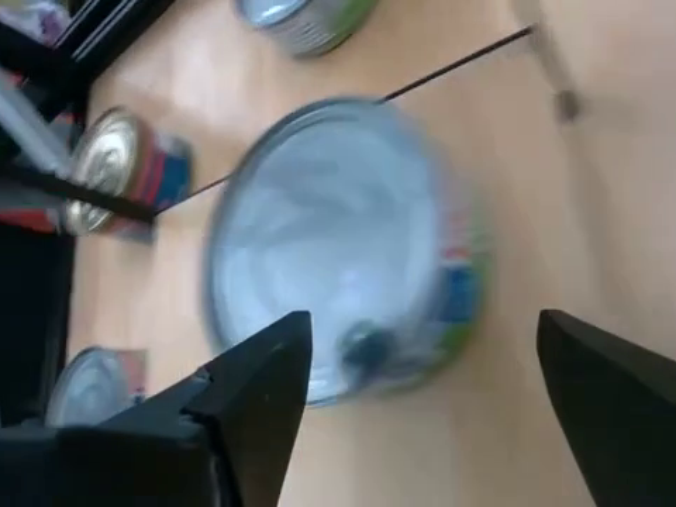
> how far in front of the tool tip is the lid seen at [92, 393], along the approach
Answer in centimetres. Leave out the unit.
12.0
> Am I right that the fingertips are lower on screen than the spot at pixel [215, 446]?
no
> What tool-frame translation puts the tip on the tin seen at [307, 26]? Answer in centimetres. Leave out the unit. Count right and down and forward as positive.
-4.9, -8.4, 18.0
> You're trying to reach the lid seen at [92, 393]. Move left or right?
left
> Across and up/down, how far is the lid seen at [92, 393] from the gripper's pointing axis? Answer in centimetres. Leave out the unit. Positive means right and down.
-17.4, 11.1
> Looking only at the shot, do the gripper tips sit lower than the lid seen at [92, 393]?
no
